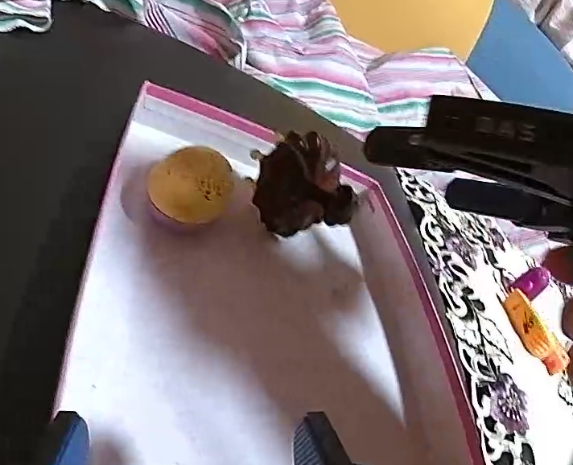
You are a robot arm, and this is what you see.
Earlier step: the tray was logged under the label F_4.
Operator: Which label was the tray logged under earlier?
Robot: The tray was logged under the label F_4.
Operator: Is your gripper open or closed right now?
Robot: Open
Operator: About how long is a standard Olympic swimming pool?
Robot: 50 metres
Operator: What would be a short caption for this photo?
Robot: Pine cone and yellow-topped object in a pink-rimmed tray
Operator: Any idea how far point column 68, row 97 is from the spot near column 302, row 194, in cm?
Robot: 17.3 cm
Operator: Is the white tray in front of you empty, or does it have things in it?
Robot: The tray has a couple of things in it.
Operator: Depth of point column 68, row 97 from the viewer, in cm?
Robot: 30.4 cm
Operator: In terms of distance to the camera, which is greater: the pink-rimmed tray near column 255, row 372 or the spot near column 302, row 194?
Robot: The spot near column 302, row 194
